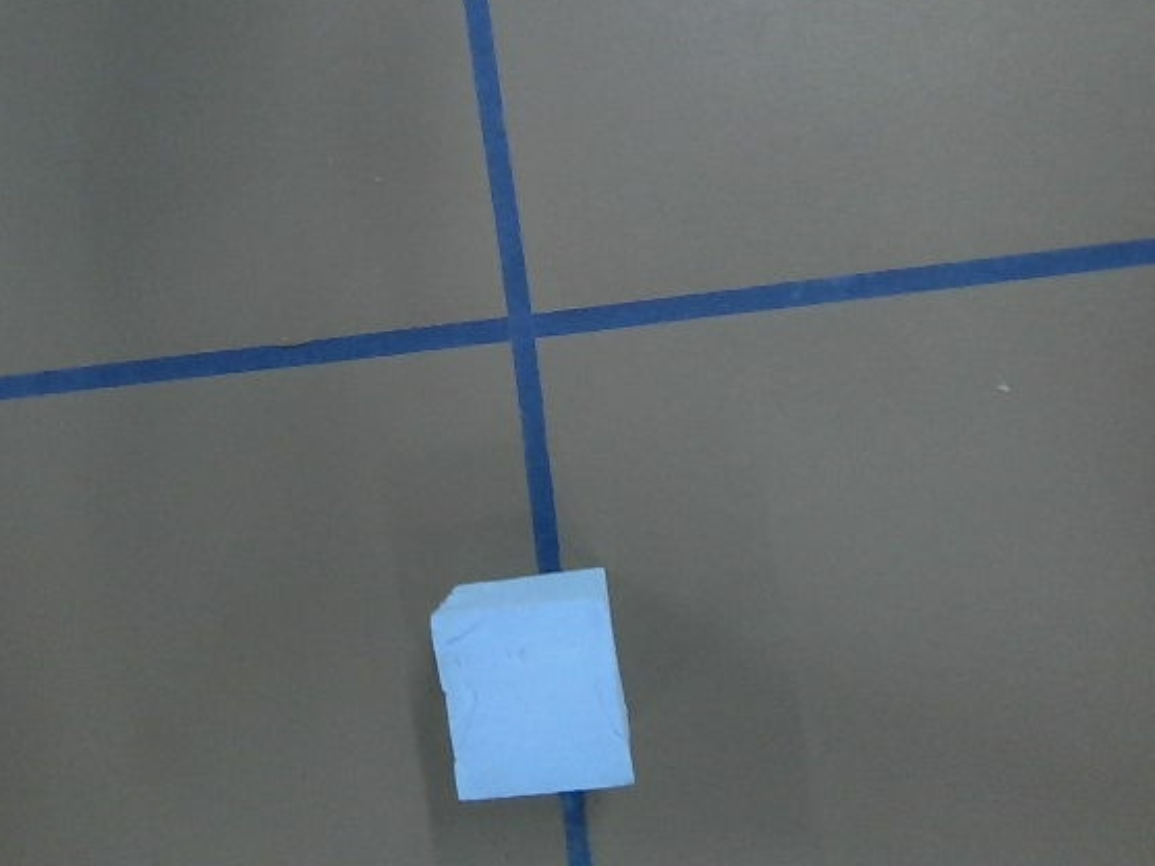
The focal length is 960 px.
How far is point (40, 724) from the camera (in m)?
0.393
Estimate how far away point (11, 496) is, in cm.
39.8
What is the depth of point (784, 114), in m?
0.367
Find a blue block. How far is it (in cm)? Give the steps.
Location: (525, 647)
Edges: (514, 579), (548, 792)
Size in pixels = √((548 − 514)² + (792 − 579)²) = 216 px
Real size ≈ 6.9 cm
Depth = focal length × real size / size in pixels = 960 × 6.9 / 216 = 30.7 cm
